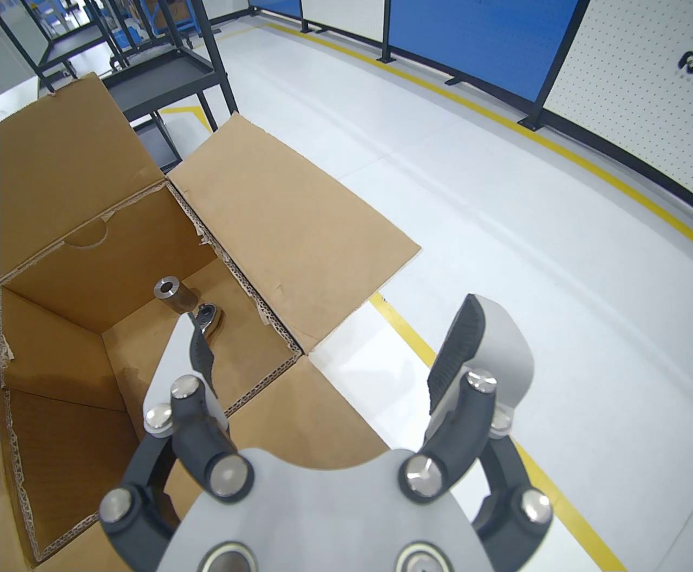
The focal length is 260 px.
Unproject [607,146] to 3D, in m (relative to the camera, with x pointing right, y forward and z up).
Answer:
(1.628, 1.425, 0.867)

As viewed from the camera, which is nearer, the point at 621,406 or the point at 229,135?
the point at 229,135

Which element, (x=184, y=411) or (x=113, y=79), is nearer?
(x=184, y=411)

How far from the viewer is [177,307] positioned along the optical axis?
37.5 centimetres

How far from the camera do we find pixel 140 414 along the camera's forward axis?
32.5 centimetres

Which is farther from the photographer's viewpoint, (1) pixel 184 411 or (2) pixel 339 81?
(2) pixel 339 81

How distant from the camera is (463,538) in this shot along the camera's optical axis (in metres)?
0.050

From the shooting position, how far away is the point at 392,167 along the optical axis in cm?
146.4

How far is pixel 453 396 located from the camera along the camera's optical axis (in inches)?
2.95

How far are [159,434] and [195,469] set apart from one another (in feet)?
0.075

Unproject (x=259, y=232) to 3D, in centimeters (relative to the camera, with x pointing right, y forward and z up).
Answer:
(-7.5, 23.7, 5.0)

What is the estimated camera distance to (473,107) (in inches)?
69.36

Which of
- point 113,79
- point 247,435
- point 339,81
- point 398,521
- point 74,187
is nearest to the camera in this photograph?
point 398,521

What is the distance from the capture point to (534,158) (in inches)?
57.75

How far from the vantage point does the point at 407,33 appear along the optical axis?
197.0 cm

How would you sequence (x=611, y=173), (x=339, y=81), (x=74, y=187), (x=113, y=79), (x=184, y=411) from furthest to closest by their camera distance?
(x=339, y=81)
(x=611, y=173)
(x=113, y=79)
(x=74, y=187)
(x=184, y=411)

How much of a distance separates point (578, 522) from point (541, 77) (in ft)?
7.346

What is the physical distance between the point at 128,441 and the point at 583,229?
1768mm

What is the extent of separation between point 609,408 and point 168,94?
1.605 meters

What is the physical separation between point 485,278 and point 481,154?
89.1cm

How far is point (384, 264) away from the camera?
0.196 metres

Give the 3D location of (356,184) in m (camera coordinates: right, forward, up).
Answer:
(0.085, 1.399, 0.550)

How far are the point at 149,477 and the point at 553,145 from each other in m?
2.210
